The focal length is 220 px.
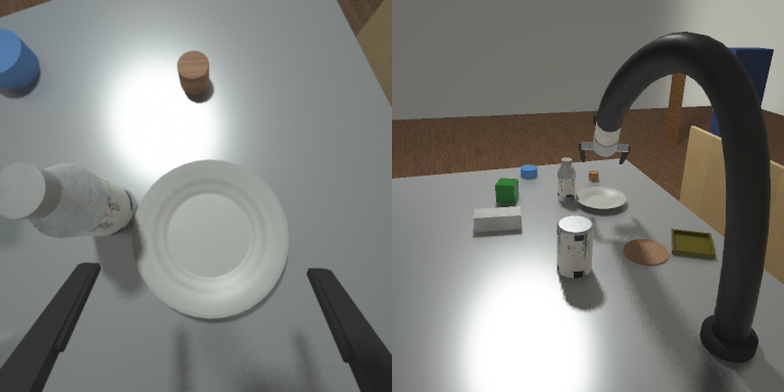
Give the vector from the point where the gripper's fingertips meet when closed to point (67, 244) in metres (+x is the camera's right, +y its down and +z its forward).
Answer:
(-0.137, 0.019, 0.132)

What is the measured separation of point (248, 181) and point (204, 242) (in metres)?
0.073

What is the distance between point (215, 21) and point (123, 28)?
110 millimetres

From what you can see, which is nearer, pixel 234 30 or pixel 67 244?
pixel 67 244

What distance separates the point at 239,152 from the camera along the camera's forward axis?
0.238m

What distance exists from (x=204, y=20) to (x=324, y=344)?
368 millimetres

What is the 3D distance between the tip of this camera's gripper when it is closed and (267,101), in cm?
21.3

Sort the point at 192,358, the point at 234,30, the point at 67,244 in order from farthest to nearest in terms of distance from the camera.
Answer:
the point at 234,30, the point at 67,244, the point at 192,358

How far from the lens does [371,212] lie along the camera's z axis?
0.727ft

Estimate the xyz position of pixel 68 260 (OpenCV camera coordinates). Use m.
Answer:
(-0.132, 0.066, 0.230)

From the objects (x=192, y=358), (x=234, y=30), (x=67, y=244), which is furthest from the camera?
(x=234, y=30)

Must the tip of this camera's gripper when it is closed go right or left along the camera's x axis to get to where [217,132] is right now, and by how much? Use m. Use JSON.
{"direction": "right", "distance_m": 0.021}

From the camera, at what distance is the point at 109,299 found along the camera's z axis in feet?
0.729

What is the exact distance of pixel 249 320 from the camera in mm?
213

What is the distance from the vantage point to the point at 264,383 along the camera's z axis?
0.669 ft

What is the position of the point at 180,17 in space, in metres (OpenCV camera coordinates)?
(-0.019, -0.214, 0.267)

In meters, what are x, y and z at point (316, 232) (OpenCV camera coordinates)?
(0.120, 0.036, 0.222)

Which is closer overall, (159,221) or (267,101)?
(159,221)

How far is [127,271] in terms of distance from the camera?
0.739 feet

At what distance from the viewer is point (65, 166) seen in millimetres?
150

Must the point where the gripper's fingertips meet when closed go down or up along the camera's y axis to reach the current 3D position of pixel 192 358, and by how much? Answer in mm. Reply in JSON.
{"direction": "down", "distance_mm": 121}

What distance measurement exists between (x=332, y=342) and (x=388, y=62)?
2.024 ft

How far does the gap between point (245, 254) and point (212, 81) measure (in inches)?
7.56

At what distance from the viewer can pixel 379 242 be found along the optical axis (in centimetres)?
21.7

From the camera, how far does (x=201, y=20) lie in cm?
26.5

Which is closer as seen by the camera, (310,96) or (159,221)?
(159,221)

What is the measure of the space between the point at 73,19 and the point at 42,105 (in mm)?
117
